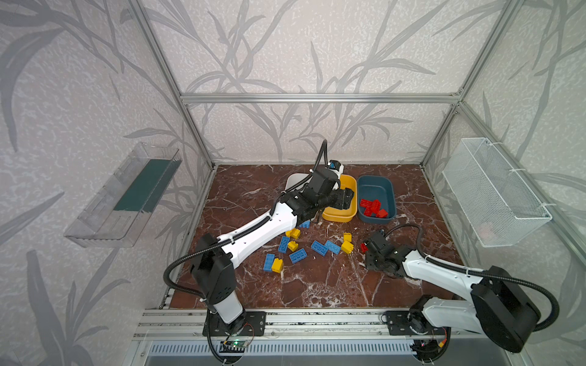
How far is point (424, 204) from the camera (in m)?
1.070
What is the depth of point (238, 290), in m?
0.827
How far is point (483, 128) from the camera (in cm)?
83.8
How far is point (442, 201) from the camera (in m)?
1.126
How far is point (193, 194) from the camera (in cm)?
111.5
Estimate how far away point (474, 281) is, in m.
0.460
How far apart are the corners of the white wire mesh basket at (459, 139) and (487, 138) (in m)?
0.101
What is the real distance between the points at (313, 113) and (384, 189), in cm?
50.5
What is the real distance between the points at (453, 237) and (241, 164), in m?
1.098
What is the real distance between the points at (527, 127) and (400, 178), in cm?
53.2
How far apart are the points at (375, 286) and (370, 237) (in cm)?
25.0
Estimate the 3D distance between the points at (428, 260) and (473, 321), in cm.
14.0
